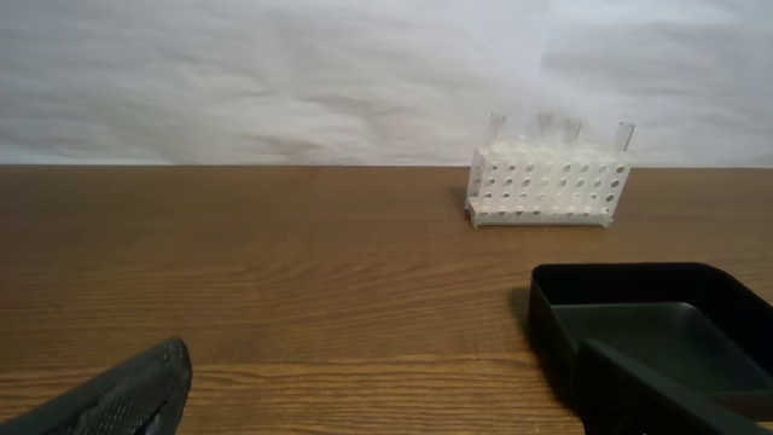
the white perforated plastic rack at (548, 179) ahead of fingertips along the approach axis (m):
0.35
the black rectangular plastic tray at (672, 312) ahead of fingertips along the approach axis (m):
0.22
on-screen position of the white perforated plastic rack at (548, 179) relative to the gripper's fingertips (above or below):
above
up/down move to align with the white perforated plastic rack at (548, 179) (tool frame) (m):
down by 0.08
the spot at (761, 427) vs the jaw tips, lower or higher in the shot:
lower
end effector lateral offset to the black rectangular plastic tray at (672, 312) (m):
right by 0.27
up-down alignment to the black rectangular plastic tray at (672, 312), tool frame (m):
down by 0.16
